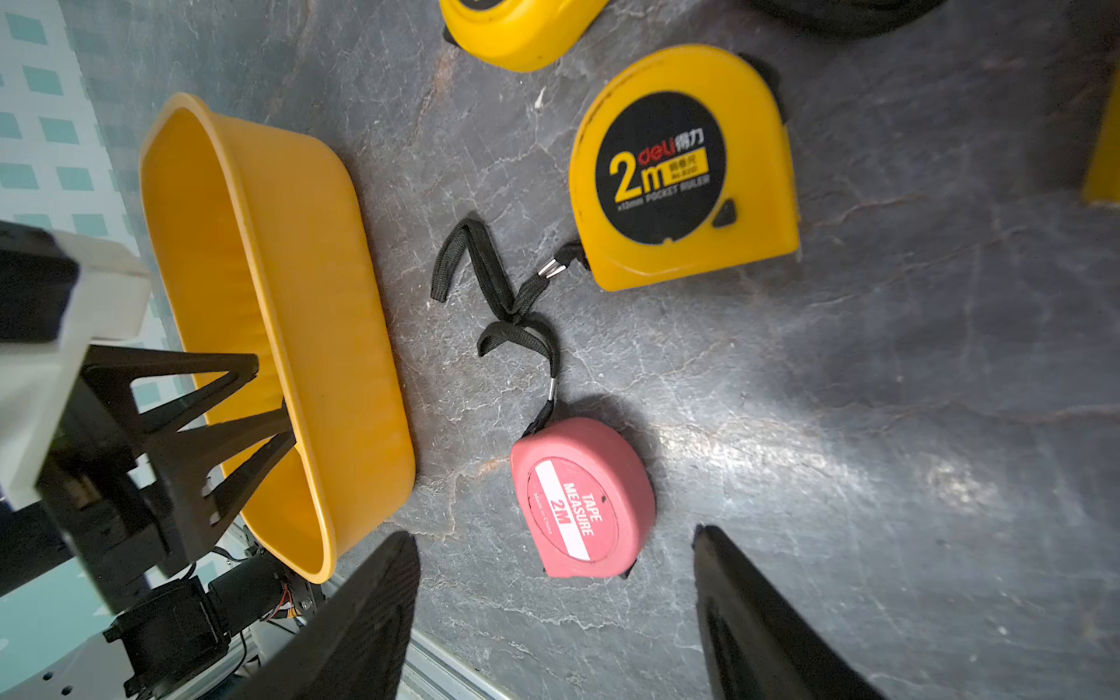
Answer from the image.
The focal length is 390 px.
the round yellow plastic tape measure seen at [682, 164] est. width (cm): 5.6
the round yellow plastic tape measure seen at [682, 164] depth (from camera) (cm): 10.0
